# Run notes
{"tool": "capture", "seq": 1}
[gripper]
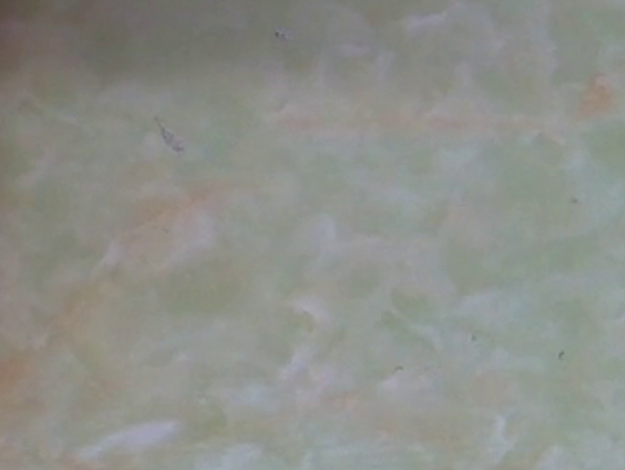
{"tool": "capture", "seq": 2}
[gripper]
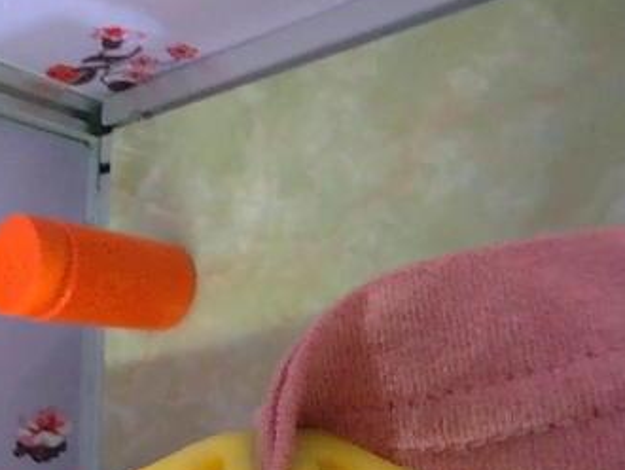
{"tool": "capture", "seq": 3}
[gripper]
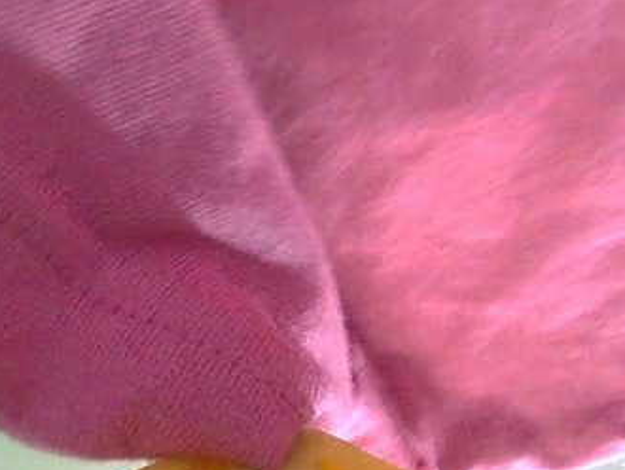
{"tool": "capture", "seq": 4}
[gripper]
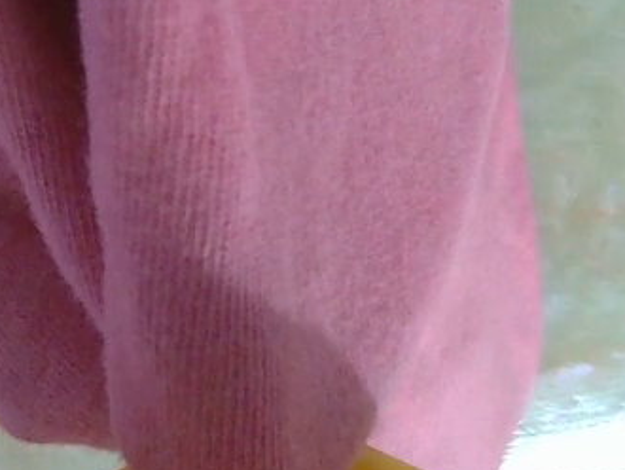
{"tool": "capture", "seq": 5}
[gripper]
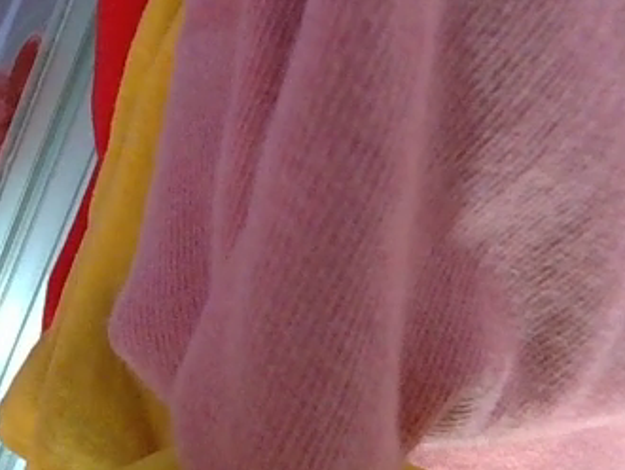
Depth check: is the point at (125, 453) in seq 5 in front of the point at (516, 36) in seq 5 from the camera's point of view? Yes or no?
No

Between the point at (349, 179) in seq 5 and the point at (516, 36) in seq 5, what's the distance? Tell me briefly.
Around 1 inch.

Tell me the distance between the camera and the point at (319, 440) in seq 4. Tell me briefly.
About 3 inches from the camera.

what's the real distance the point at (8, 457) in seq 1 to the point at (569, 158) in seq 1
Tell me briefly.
It comes to 7 inches.

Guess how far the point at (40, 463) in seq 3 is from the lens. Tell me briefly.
I'd estimate 7 inches.

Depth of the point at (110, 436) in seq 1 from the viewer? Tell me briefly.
About 8 inches from the camera.

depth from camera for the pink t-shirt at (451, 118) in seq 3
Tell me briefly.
It's 5 inches away.

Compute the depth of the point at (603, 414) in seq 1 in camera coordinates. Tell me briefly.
Roughly 9 inches from the viewpoint.

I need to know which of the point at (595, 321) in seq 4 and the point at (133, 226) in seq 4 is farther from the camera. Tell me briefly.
the point at (595, 321) in seq 4

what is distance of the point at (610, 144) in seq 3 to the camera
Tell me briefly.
5 inches.

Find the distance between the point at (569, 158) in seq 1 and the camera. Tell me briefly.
About 9 inches from the camera.

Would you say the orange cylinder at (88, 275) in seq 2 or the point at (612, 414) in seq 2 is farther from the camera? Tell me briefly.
Farther: the orange cylinder at (88, 275) in seq 2

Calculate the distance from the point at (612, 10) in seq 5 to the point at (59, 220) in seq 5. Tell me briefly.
They're about 11 inches apart.

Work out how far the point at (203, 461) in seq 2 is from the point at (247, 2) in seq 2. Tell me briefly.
Straight line: 15 inches.

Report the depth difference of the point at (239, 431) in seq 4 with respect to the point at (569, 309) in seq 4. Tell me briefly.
I'd say -10 inches.

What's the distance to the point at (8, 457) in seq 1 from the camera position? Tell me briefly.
Approximately 8 inches.

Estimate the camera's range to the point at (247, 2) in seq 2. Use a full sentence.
The camera is 16 inches from the point at (247, 2) in seq 2.

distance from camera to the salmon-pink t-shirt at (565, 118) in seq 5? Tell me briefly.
Somewhere near 3 inches.

